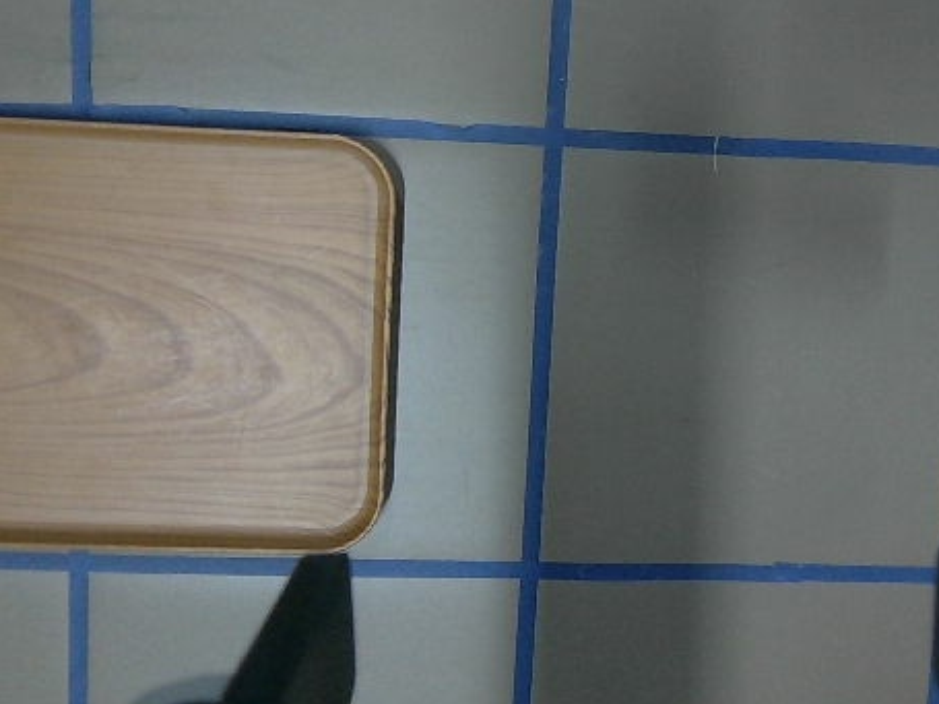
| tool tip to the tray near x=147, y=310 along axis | 34 cm |
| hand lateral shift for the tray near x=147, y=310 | 23 cm to the left |
